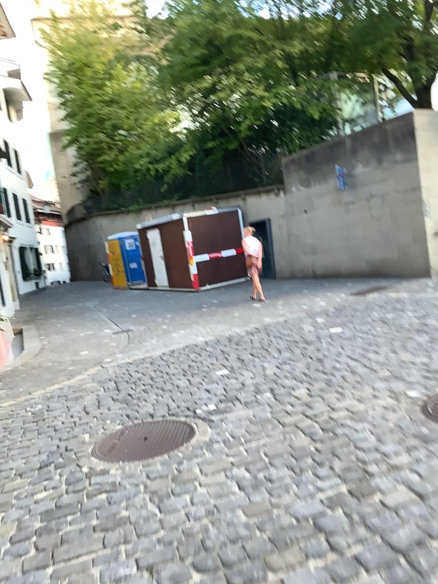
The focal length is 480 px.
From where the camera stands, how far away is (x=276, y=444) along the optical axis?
2955 mm

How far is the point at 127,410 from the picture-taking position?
409cm

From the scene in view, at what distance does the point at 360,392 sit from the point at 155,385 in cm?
203

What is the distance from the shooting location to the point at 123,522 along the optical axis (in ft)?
7.67

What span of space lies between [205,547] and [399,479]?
1.00 meters

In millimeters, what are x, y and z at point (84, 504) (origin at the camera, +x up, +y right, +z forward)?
(-1168, -714, 2578)

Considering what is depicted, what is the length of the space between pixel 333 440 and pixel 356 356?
1.96m

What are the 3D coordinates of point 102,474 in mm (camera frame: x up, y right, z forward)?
(-1134, -692, 2896)

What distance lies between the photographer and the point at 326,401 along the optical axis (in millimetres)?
3596

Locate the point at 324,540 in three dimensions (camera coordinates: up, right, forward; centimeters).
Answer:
(-105, 43, 198)

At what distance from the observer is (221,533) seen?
2.12m

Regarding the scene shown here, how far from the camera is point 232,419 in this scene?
3510mm

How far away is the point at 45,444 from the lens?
3594 mm

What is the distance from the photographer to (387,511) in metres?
2.11

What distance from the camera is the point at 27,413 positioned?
4477mm
